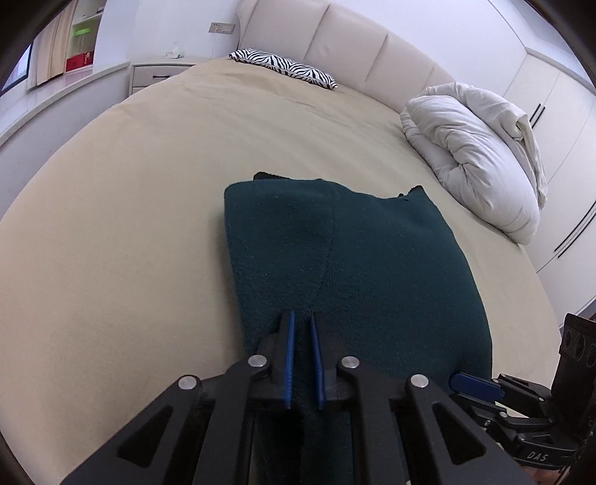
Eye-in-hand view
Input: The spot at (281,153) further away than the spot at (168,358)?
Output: Yes.
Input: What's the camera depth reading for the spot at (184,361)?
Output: 0.098 m.
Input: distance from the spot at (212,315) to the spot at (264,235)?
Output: 0.060 m.
